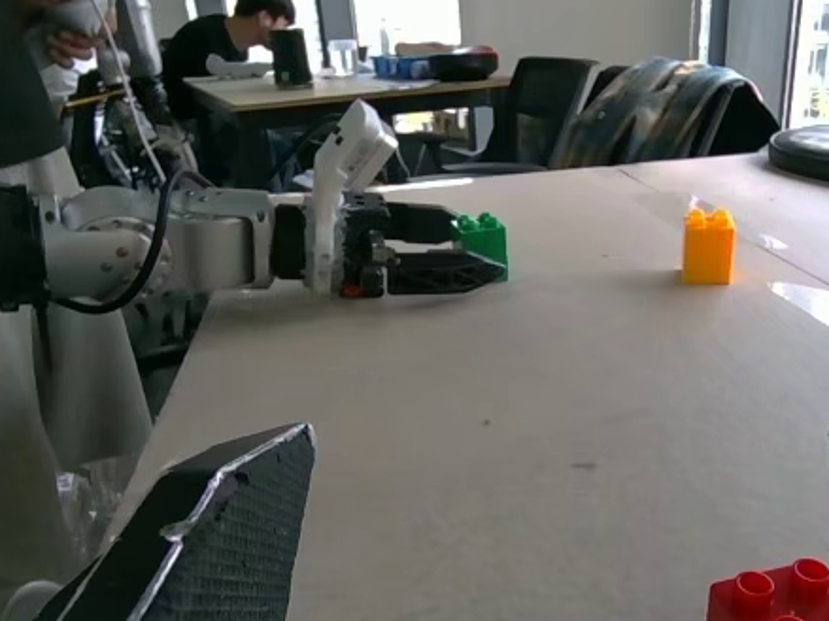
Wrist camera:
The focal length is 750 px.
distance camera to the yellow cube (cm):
46.2
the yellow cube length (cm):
4.5
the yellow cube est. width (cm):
3.0
